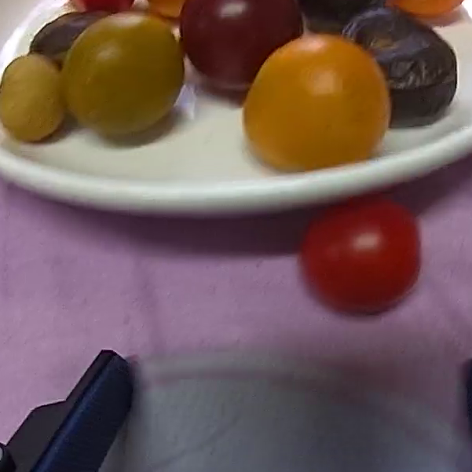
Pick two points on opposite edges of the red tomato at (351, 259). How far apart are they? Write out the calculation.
Real size ≈ 3.0 cm
Edges: (300, 268), (421, 248)
Size in pixels = √((421 - 300)² + (268 - 248)²) = 123 px
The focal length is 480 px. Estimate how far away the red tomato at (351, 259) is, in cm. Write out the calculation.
Distance from the camera = focal length × real size / size in pixels = 480 × 3.0 / 123 = 11.7 cm
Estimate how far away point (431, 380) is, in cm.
11.6
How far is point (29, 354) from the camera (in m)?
0.12
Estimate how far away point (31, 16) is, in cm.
18.9
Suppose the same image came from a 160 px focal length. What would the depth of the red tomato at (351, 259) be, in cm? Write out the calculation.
Distance from the camera = focal length × real size / size in pixels = 160 × 3.0 / 123 = 3.9 cm
